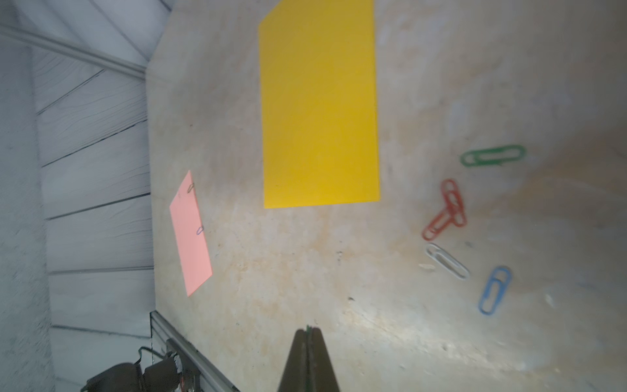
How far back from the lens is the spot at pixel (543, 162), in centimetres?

About 11 cm from the camera.

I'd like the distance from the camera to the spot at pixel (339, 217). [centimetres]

Its depth is about 20 cm.

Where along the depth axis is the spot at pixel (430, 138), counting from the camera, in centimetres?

14 cm.

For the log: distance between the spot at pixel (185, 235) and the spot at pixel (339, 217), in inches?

That's roughly 16 in.

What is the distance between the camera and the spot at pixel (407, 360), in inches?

The spot at pixel (407, 360) sits about 6 in away.

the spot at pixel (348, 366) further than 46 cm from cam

No

